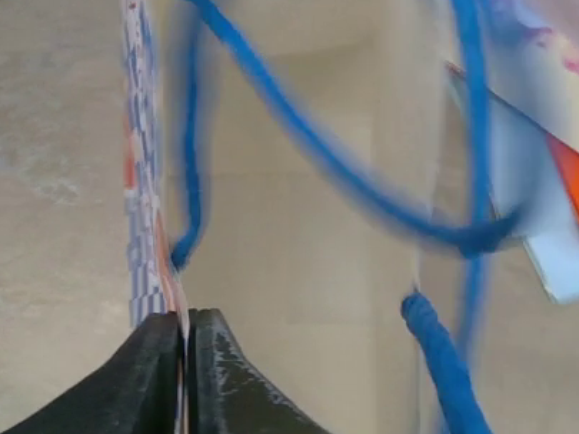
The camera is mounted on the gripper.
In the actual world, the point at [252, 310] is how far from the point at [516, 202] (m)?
I get 0.176 m.
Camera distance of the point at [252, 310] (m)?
Maybe 0.389 m.
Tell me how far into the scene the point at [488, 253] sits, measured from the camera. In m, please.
Maybe 0.400 m.
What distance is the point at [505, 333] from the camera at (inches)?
Looks like 15.5 in.
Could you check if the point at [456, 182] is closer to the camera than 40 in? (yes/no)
yes
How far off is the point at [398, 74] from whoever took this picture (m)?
About 0.414 m.
